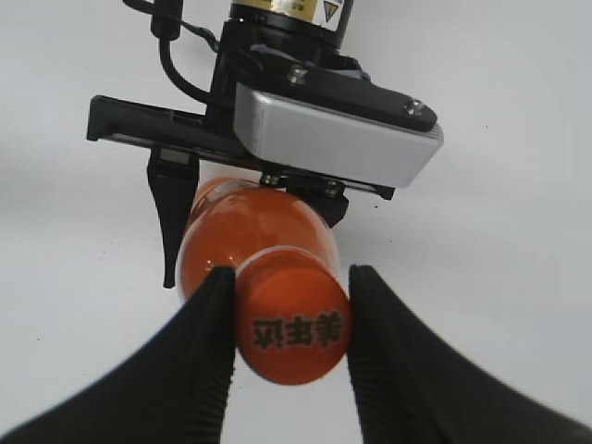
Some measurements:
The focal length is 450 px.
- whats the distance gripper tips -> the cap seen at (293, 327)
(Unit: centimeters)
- 1.5 cm.
